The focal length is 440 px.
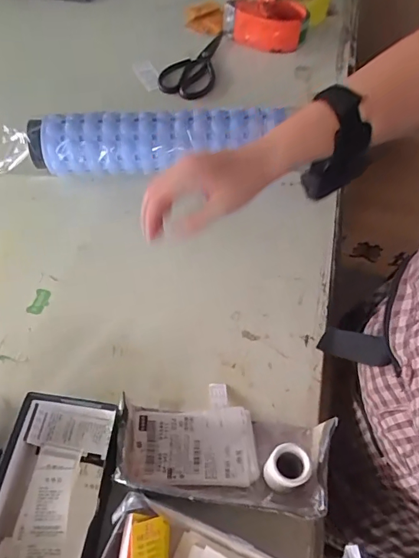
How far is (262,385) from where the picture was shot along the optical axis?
1.777 ft

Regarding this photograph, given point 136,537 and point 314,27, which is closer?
point 136,537

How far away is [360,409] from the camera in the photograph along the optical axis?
51.5 centimetres

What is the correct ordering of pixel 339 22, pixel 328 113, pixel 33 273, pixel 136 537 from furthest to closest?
pixel 339 22 > pixel 33 273 > pixel 328 113 > pixel 136 537

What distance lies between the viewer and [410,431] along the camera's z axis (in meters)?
0.424

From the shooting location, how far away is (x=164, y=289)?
1.972 feet

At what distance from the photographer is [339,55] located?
0.926 metres

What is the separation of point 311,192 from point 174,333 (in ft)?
0.796

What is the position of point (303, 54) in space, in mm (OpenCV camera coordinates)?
(187, -450, 973)

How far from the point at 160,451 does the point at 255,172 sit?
12.48 inches

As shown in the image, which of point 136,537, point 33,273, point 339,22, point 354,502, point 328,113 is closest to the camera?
point 136,537

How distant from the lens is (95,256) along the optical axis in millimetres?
641

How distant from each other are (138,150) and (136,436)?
423 mm

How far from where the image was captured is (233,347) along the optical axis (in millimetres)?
573

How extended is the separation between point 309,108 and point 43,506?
47.7 cm

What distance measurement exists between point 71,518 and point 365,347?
0.357 m

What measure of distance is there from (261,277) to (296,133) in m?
0.225

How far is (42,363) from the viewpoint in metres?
0.547

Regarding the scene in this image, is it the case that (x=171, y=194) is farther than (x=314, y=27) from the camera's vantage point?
No

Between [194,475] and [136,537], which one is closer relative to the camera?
[136,537]

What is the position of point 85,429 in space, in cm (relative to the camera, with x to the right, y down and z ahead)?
(-14.6, 17.8, 49.2)

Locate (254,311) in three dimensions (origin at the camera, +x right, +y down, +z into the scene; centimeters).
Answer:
(5.9, 4.6, 60.3)

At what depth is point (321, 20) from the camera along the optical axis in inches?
38.90
